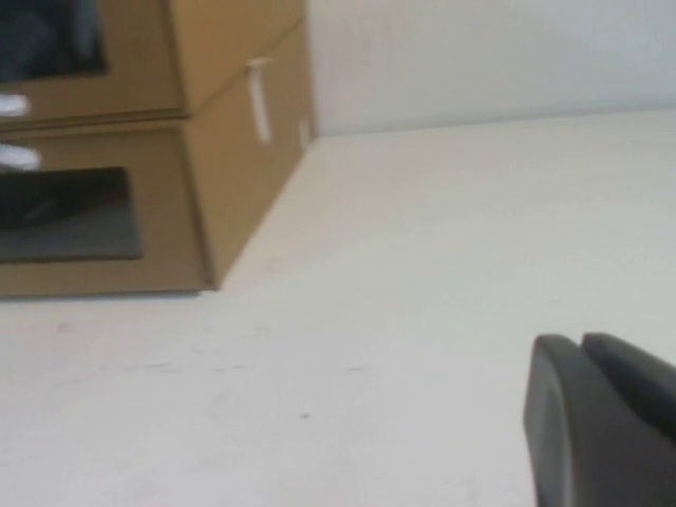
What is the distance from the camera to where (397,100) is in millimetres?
770

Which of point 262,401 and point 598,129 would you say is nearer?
point 262,401

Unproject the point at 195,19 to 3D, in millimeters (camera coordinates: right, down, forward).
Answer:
(-92, -167, 443)

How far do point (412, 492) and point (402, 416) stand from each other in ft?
0.17

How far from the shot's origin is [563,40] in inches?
28.26

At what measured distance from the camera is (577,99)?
0.75m

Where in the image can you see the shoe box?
[227,41]

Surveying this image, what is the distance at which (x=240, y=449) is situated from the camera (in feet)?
1.13

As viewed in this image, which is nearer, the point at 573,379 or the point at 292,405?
the point at 573,379

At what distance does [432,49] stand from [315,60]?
0.448 feet

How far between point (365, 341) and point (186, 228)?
17.1 centimetres

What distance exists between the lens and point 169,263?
19.88 inches

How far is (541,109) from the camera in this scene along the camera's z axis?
0.75 m

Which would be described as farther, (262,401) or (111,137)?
(111,137)

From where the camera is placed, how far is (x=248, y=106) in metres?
0.55

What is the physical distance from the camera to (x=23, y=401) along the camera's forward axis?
1.303ft

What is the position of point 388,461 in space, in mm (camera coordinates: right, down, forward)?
(30, 102, 325)

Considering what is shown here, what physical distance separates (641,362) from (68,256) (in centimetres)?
49.5
